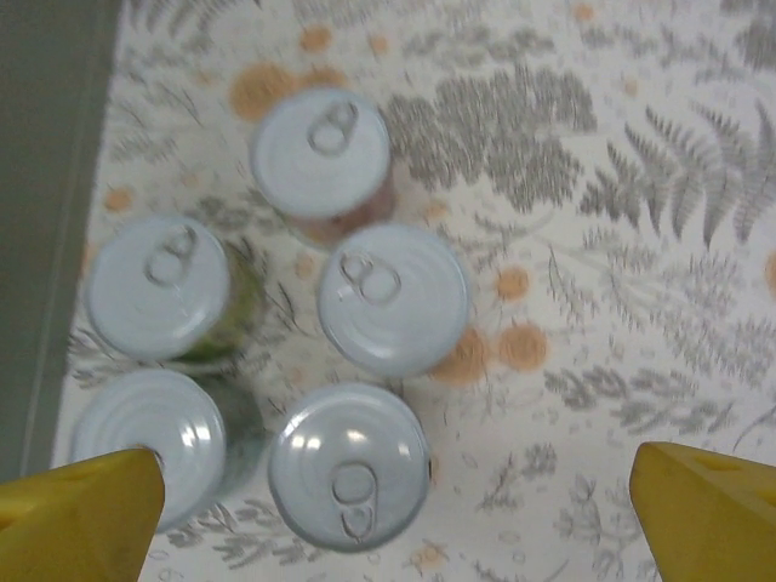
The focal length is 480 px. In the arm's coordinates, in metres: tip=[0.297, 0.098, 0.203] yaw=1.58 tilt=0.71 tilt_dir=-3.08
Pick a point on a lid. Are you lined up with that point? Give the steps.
Lid: pixel (348, 457)
Going straight down, the gripper lands at: (407, 443)
Gap right in the picture ≈ -0.027 m
Gap up in the picture ≈ -0.007 m
Picture right, in the arm's axes = (cos(yaw), sin(yaw)) = (cos(1.58), sin(1.58)) = (-0.009, 1.000)
Picture up, in the arm's axes = (-sin(yaw), cos(yaw)) = (-1.000, -0.009)
Move = gap right · picture right + gap up · picture up = -0.027 · (-0.009, 1.000) + (-0.007) · (-1.000, -0.009) = (0.007, -0.027) m
New position = tip + move = (0.297, 0.098) + (0.007, -0.027) = (0.304, 0.071) m
Distance to move = √(0.007² + (-0.027)²) = 0.028 m
Lined up (within 0.02 m)? 0.028 ≥ 0.02, so no
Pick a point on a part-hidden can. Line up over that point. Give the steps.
Part-hidden can: pixel (173, 294)
Going straight down, the gripper lands at: (407, 443)
Gap right in the picture ≈ -0.114 m
Gap up in the picture ≈ 0.072 m
Picture right, in the arm's axes = (cos(yaw), sin(yaw)) = (cos(1.58), sin(1.58)) = (-0.009, 1.000)
Picture up, in the arm's axes = (-sin(yaw), cos(yaw)) = (-1.000, -0.009)
Move = gap right · picture right + gap up · picture up = -0.114 · (-0.009, 1.000) + 0.072 · (-1.000, -0.009) = (-0.071, -0.115) m
New position = tip + move = (0.297, 0.098) + (-0.071, -0.115) = (0.226, -0.017) m
Distance to move = √((-0.071)² + (-0.115)²) = 0.135 m
Lined up already (within 0.02 m)? 0.135 ≥ 0.02, so no
